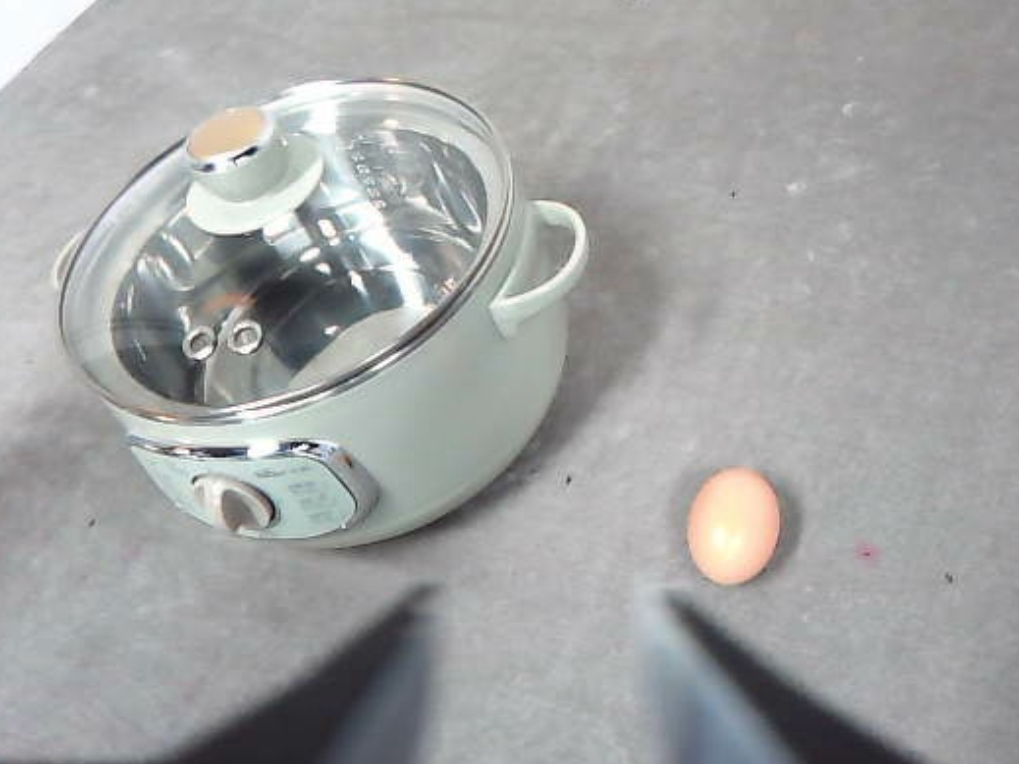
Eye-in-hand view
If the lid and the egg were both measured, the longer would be the lid.
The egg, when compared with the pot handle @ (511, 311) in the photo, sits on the right.
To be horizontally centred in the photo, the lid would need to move right.
